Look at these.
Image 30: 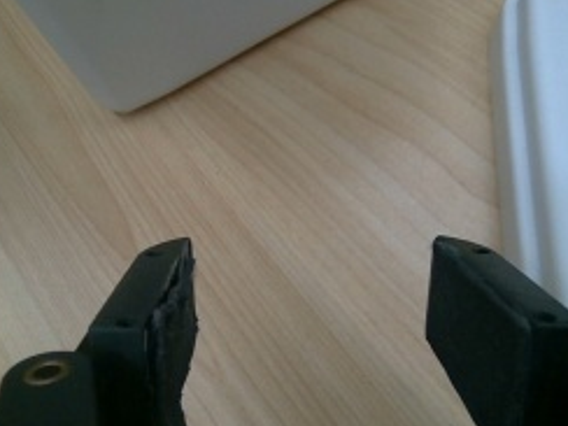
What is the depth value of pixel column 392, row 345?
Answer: 16.1cm
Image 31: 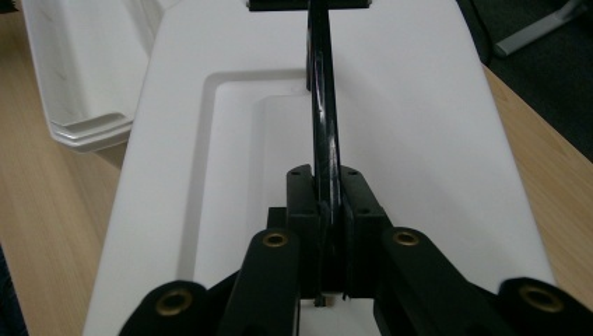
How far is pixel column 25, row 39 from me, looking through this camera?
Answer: 40.8cm
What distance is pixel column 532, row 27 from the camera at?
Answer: 124.2cm
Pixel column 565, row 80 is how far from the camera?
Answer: 118.7cm
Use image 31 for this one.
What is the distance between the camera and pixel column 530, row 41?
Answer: 122.2cm
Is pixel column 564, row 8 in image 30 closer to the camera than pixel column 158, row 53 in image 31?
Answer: yes
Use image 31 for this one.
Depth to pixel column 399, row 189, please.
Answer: 16.0cm
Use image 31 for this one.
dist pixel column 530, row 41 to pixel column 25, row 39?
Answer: 158.8cm
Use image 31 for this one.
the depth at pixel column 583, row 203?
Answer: 33.4cm
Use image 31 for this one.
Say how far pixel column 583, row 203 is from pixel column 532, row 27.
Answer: 128.1cm
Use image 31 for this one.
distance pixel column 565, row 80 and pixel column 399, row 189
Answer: 148.4cm
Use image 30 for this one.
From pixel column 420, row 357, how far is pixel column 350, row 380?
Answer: 2.3cm
